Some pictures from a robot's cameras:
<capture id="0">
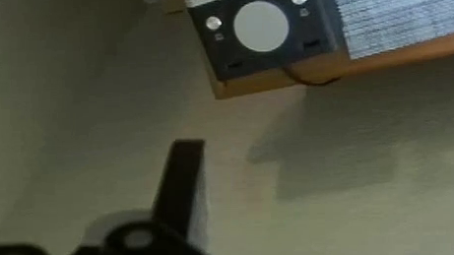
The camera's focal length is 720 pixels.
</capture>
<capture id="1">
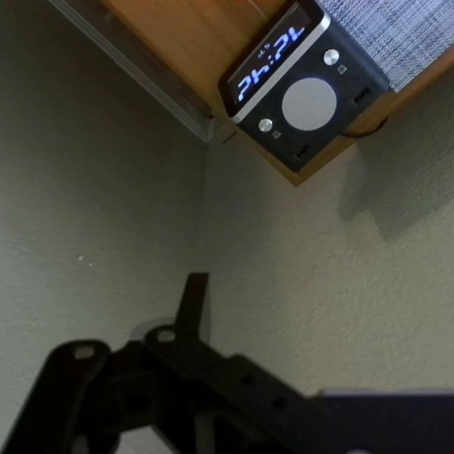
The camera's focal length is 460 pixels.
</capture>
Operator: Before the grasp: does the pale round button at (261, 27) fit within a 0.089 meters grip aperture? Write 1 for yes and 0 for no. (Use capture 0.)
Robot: 1
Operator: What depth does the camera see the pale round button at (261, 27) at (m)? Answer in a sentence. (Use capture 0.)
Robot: I'd say 0.517 meters.
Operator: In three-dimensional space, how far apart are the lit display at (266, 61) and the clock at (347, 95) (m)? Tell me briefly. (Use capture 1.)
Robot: Looks like 0.066 meters.
